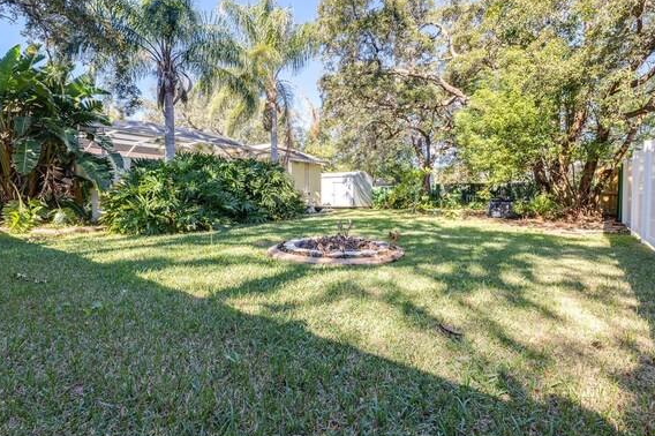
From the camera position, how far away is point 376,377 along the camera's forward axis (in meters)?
2.04

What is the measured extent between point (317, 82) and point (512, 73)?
8.45 metres

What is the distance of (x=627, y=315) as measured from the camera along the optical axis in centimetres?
305

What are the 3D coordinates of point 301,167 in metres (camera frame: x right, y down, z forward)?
(-1.34, -2.60, 18.90)

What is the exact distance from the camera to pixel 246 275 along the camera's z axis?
14.0 ft

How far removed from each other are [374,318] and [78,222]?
8901 mm

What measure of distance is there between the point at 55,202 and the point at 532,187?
610 inches

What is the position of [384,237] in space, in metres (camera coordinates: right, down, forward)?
(1.18, 0.39, 7.60)

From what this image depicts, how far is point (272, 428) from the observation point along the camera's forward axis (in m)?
1.63

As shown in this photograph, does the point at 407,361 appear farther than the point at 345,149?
No

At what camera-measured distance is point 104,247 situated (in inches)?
240

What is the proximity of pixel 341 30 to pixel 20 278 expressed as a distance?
12.8 meters

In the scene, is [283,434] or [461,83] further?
[461,83]

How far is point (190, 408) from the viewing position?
174 centimetres

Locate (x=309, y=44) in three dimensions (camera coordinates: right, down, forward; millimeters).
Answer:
(-711, -6911, 14495)

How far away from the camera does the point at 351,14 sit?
13.3 meters

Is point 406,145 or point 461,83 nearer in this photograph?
point 461,83

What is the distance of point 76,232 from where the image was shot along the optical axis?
26.0 ft

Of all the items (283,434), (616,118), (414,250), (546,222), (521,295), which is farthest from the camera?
(546,222)

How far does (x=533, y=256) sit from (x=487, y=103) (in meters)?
6.85

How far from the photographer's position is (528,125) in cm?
998

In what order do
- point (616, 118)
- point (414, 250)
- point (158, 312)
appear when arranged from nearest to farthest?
point (158, 312) < point (414, 250) < point (616, 118)

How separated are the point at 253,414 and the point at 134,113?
1236 centimetres
